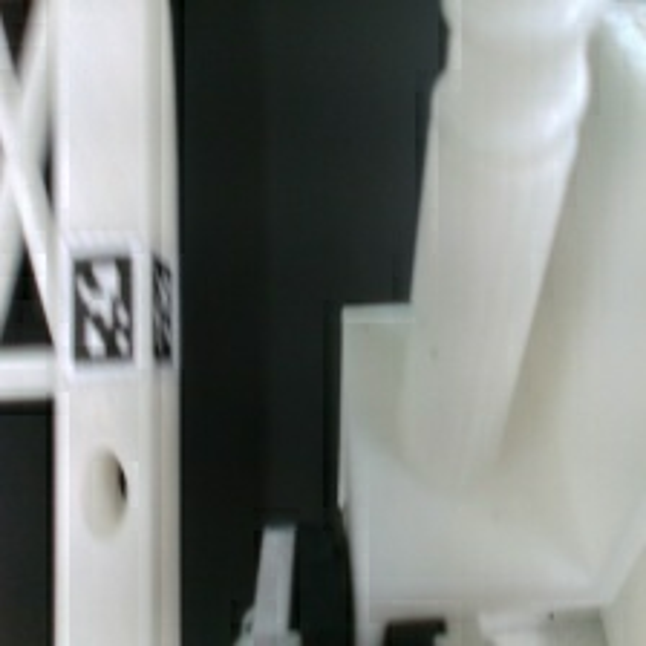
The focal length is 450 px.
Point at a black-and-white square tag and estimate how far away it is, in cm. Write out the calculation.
Position in the image: (102, 318)
Edges: (73, 308), (131, 308)
Size in pixels = 131 - 73 = 58 px
True size ~ 1.8 cm
Distance = focal length * true size / size in pixels = 450 * 1.8 / 58 = 14.0 cm
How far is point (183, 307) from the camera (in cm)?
17.7
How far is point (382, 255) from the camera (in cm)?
18.0
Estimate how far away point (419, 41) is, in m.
0.19
